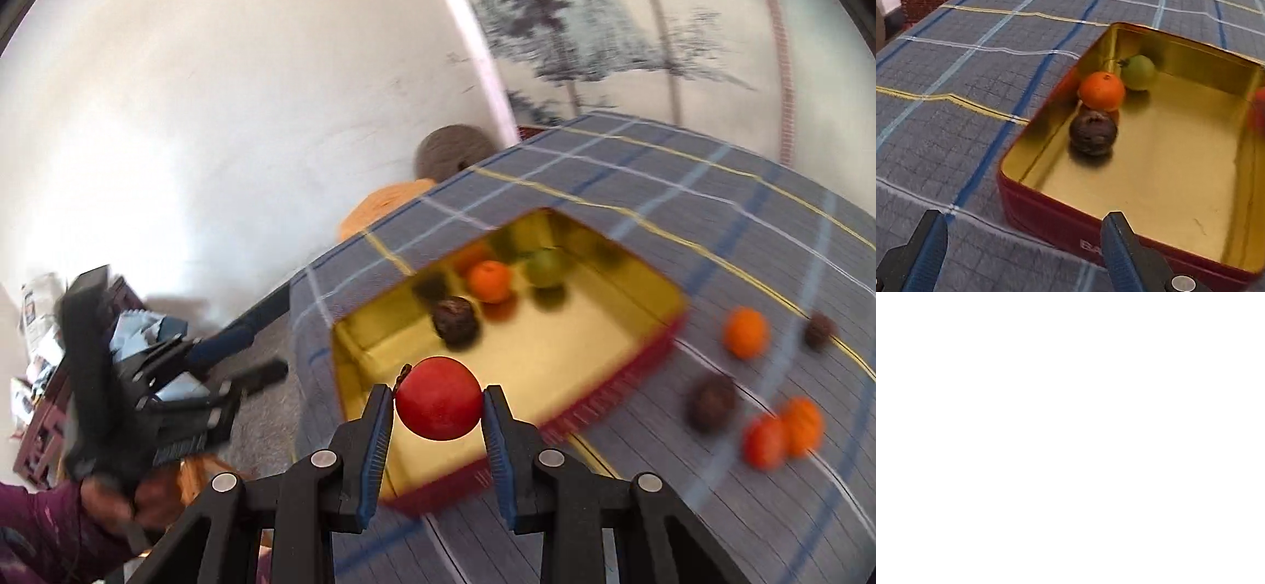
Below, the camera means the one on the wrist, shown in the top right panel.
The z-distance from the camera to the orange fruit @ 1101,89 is 0.284 meters.
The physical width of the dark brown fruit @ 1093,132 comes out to 0.038 meters.
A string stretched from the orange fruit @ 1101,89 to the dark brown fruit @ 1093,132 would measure 0.048 meters.
